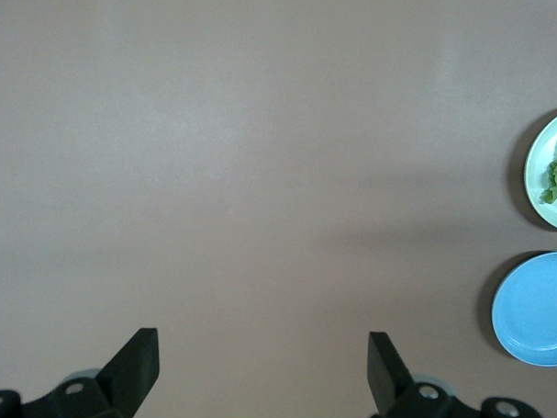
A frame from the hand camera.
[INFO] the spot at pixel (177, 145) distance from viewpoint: 57.4 cm
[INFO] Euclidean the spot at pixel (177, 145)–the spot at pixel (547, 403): 77.8 cm
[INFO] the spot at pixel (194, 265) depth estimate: 60.4 cm
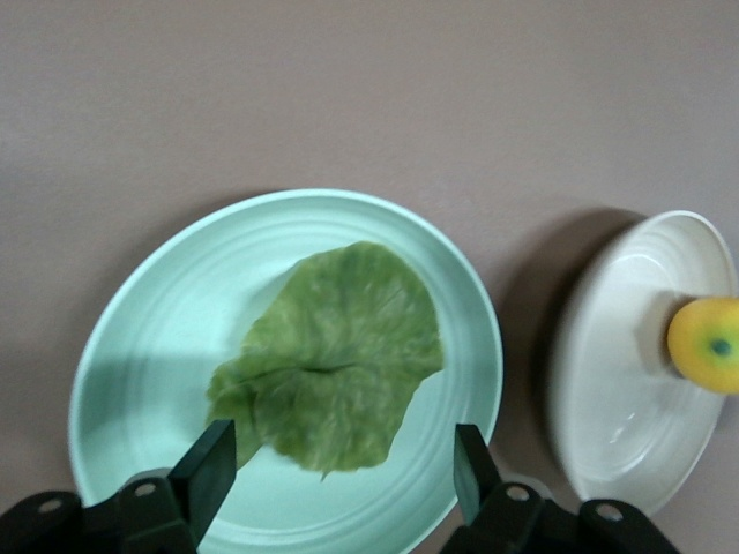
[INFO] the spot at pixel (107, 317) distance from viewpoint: 16.5 cm
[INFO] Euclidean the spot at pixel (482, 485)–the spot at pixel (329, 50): 19.4 cm
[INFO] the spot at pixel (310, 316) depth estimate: 21.0 cm
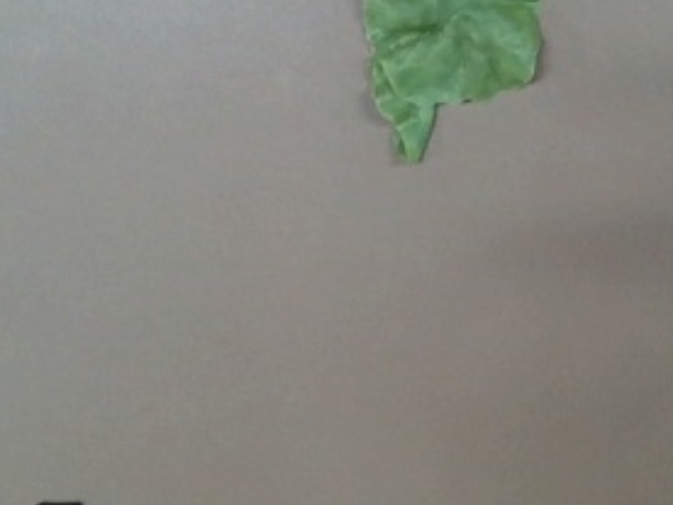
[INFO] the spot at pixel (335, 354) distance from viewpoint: 60.4 cm
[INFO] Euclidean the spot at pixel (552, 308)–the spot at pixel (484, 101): 13.6 cm
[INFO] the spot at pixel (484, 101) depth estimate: 55.1 cm
